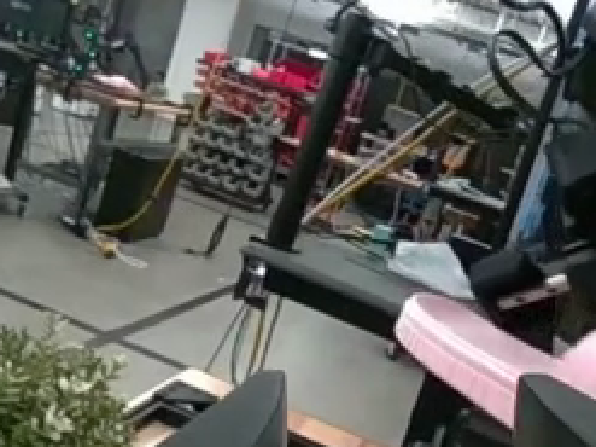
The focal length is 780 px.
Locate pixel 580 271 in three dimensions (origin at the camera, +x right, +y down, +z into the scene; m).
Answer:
(0.158, 0.027, 0.428)

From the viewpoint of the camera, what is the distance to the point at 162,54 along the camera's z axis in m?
4.991

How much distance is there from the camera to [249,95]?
4689 mm

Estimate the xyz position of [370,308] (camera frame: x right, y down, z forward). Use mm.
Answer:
(102, 119, 1089)

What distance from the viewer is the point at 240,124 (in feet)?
15.388

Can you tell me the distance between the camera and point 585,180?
0.405 m

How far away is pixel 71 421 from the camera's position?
0.425 m

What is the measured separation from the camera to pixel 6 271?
10.424 ft

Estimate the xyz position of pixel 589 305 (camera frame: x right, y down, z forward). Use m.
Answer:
(0.164, 0.046, 0.430)

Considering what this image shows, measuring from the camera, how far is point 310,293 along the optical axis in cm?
112.2

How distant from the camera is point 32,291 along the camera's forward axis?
306.2cm

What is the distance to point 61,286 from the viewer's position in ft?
10.464
